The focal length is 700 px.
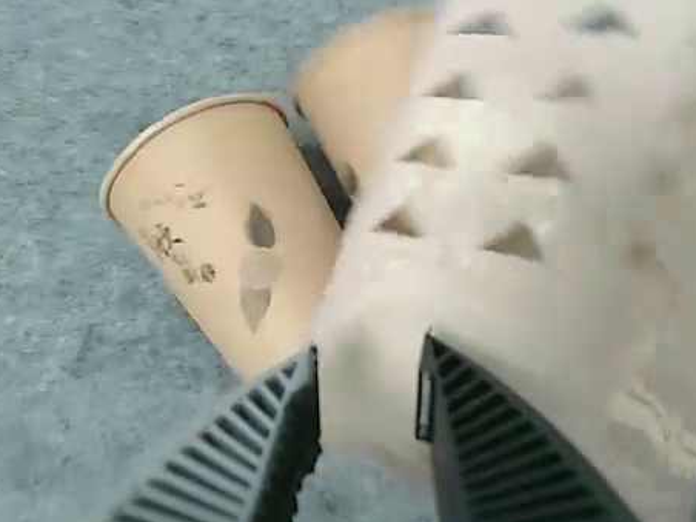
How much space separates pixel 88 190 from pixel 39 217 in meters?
0.017

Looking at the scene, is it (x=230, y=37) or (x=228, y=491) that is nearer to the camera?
(x=228, y=491)

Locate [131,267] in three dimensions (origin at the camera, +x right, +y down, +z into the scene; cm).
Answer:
(-6.5, 0.2, 21.3)

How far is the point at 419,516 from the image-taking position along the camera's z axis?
212 mm

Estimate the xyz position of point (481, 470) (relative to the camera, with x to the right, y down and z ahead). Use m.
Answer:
(0.018, 0.028, 0.093)

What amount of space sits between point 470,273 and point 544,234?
16 millimetres

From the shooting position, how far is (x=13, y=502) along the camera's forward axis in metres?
0.213

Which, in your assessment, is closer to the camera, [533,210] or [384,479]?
[533,210]

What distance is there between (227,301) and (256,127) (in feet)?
0.146

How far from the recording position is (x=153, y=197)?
0.172 m

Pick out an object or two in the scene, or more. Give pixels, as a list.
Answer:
- perforated tan basket (616, 139)

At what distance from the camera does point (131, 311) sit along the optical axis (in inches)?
8.40

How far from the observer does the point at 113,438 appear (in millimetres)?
213

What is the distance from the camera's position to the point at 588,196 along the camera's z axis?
13.6 cm

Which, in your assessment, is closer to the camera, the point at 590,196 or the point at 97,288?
the point at 590,196

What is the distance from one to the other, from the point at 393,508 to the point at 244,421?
4.62 inches

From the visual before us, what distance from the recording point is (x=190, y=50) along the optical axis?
0.724 feet

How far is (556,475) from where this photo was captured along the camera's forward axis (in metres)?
0.092
